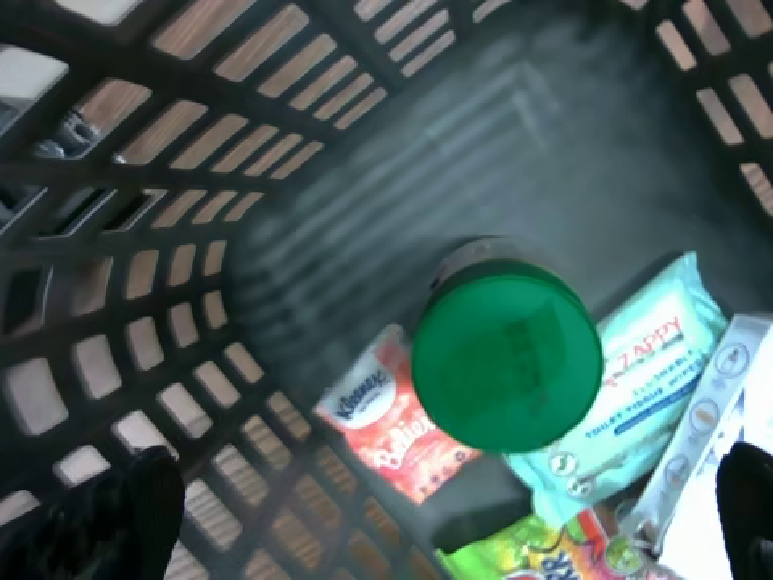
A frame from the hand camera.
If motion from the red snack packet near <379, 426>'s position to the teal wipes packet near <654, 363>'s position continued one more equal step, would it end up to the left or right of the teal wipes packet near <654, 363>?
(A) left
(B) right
B
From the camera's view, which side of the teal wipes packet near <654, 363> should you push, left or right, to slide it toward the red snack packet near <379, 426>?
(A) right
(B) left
A
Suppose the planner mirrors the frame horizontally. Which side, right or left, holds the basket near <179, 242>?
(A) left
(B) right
B
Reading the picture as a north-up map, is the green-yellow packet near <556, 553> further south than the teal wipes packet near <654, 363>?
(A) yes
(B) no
A
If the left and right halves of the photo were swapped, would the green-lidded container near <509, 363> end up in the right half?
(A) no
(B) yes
A
